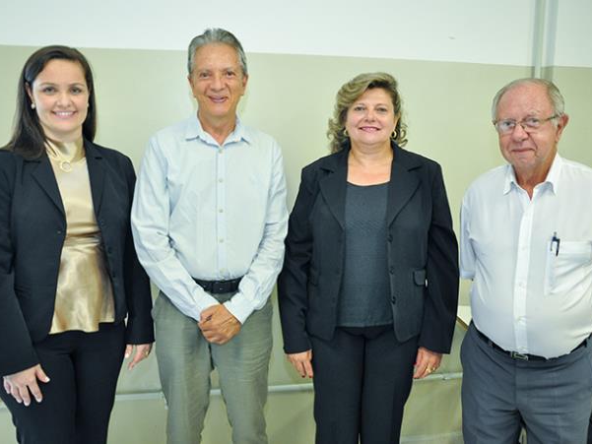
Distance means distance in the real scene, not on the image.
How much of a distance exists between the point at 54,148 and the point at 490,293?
146cm

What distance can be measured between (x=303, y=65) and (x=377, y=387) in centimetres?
147

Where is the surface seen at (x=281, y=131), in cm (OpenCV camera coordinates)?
(-7, -43, 245)

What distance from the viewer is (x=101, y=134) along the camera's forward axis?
7.63ft

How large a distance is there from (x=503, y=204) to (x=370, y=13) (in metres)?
1.25

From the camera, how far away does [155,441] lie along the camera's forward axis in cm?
258

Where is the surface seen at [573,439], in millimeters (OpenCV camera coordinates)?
(863, 677, 1603)

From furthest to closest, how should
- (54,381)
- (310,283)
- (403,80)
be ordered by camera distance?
(403,80)
(310,283)
(54,381)

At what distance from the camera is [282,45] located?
93.9 inches

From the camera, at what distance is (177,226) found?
5.89 feet

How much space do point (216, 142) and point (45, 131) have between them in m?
0.55

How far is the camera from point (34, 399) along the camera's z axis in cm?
155

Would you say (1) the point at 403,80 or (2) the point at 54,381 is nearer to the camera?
(2) the point at 54,381

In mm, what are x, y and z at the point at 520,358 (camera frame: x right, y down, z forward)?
(698, 426, 1603)

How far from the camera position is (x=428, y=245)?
71.6 inches

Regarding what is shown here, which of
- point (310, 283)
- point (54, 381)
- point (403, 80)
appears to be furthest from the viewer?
point (403, 80)

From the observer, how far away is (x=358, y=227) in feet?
5.69

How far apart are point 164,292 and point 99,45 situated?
3.92 ft

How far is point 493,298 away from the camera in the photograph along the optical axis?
5.36 ft

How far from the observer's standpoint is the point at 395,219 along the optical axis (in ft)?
5.63

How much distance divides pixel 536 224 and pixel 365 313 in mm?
610

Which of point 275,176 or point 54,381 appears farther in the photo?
point 275,176

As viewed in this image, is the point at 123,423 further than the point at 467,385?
Yes
